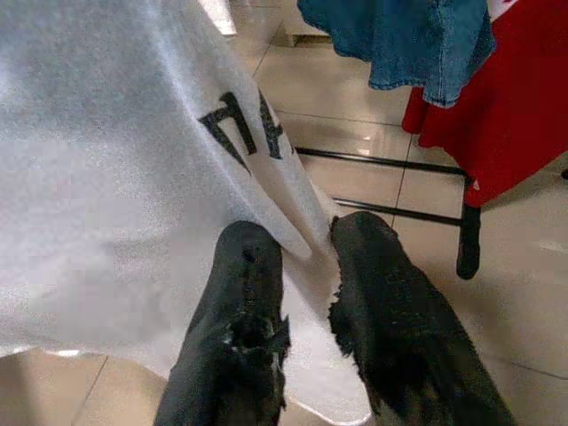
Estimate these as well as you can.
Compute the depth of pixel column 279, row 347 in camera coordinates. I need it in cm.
6.5
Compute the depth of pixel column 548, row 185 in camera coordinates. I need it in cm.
88.6
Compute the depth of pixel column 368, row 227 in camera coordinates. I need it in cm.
8.2
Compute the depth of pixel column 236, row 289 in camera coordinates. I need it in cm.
6.8
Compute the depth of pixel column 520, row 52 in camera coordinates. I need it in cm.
47.2
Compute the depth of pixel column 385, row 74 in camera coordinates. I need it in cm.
49.7
